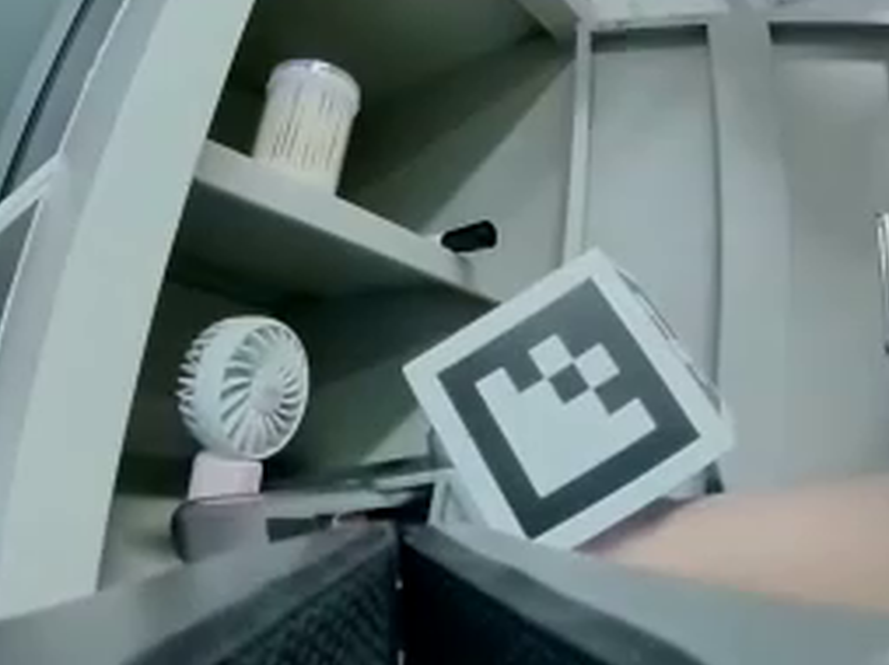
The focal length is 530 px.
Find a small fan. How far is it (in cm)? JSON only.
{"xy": [243, 379], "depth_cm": 19.5}
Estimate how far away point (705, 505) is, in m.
0.136
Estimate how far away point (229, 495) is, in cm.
19.8
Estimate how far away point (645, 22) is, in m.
0.365
